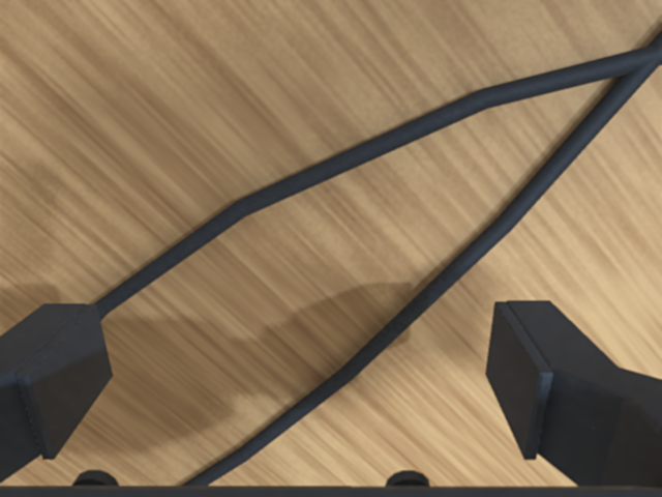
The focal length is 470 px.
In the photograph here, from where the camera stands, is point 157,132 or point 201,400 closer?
point 157,132

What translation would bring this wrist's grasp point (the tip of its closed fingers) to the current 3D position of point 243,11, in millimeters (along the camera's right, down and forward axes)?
(-12, -74, 5)

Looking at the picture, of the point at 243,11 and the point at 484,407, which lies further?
the point at 484,407

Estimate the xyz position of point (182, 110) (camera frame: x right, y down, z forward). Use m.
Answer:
(-0.037, -0.034, 0.118)

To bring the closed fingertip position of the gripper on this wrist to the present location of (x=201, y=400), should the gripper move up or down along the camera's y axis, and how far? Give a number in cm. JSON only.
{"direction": "down", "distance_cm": 2.9}

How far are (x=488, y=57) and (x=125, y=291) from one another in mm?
112

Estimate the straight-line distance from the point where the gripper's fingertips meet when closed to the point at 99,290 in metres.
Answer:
0.07

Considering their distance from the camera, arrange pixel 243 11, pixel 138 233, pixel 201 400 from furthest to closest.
1. pixel 201 400
2. pixel 138 233
3. pixel 243 11

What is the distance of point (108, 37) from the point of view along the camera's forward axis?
0.369 feet

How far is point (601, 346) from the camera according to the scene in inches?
5.37

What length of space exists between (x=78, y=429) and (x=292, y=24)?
145mm

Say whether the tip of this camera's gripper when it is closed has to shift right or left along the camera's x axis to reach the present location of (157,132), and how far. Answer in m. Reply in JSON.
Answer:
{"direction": "left", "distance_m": 0.036}

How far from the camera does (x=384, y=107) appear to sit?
0.12 m

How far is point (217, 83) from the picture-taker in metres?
0.12

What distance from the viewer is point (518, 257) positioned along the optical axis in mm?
128

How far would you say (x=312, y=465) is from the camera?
0.524 ft

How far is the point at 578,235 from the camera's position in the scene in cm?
12.4

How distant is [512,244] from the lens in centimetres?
12.6

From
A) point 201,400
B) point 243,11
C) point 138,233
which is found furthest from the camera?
point 201,400

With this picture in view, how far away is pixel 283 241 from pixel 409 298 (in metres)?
0.04

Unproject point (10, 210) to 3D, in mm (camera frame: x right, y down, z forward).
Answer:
(-88, -10, 131)

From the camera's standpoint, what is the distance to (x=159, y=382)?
0.15 metres

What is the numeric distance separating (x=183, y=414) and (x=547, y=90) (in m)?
0.14

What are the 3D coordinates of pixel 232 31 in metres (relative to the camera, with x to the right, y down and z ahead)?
(-0.023, -0.051, 0.110)

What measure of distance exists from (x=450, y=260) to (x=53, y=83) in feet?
0.36

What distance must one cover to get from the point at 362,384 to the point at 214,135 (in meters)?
0.09
